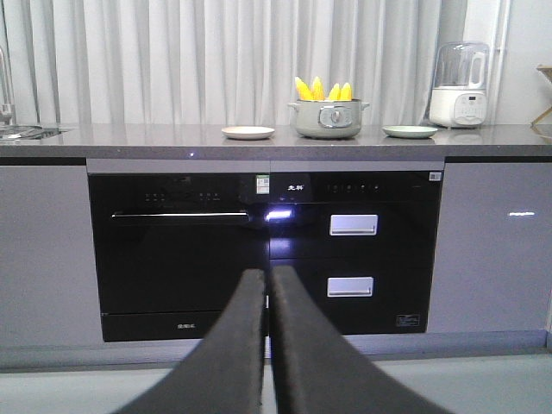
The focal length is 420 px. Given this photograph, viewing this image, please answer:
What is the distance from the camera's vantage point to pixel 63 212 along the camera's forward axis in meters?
1.365

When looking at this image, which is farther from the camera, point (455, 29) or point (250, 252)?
point (455, 29)

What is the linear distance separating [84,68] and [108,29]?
0.205 metres

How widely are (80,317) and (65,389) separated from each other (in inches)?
9.20

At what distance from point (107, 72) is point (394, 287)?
149.9 cm

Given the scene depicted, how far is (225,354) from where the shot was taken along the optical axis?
0.074 meters

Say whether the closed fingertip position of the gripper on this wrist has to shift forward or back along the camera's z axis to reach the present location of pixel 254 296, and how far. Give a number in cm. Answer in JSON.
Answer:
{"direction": "back", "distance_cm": 2.4}

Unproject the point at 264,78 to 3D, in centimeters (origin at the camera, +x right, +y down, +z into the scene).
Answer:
(-1.4, -48.3, 190.5)

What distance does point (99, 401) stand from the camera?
4.537ft

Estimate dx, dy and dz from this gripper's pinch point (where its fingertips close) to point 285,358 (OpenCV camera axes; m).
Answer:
(0.003, 0.001, -0.042)

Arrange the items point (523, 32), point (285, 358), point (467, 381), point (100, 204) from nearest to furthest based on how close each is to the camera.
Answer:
point (285, 358), point (100, 204), point (467, 381), point (523, 32)

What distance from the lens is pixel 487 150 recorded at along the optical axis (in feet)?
4.654

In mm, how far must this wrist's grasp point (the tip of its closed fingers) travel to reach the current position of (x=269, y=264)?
1383

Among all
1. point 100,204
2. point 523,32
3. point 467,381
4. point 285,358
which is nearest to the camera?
point 285,358

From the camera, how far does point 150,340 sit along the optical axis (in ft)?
4.970

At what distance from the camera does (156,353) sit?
60.64 inches

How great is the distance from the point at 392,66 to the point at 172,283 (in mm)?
1348

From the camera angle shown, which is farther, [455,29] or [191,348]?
[455,29]

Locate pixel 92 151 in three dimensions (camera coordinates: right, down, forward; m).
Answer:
(-0.546, -0.112, 1.337)

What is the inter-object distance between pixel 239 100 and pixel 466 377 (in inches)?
55.58

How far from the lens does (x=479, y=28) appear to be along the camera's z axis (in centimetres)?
191.7

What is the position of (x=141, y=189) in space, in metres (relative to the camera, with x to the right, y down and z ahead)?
(-0.408, 0.007, 1.378)

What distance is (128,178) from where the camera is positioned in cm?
136.4

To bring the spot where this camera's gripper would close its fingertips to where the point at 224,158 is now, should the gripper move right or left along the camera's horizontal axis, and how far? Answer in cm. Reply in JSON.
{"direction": "left", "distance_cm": 13.8}

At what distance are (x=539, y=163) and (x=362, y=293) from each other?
742mm

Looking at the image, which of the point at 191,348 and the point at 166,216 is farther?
the point at 191,348

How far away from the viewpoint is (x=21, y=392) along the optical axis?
141.0 cm
